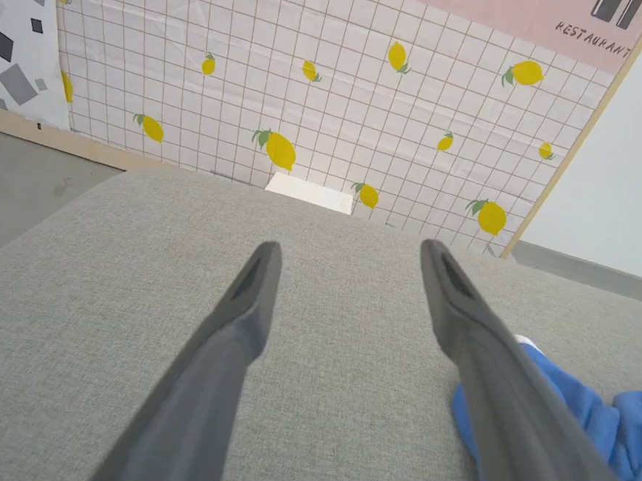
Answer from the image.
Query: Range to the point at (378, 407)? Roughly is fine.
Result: about 24 cm
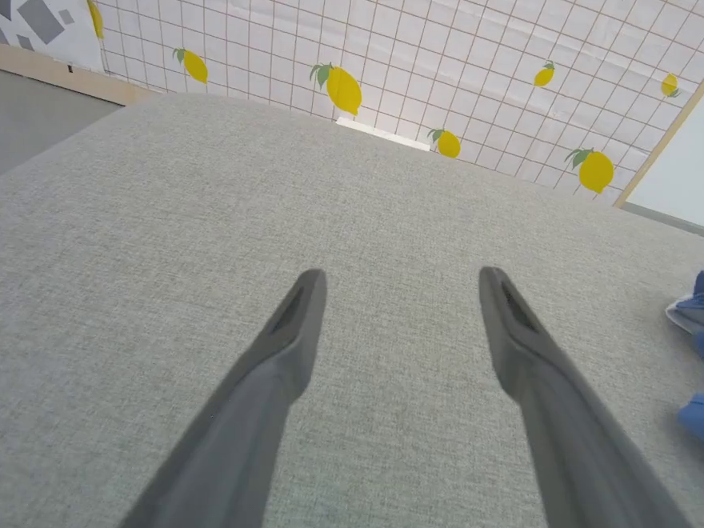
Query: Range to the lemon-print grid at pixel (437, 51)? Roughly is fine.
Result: about 73 cm
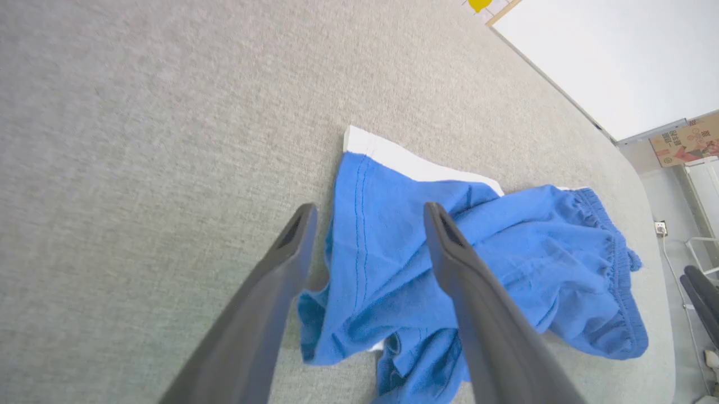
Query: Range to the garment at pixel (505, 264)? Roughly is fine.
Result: about 19 cm
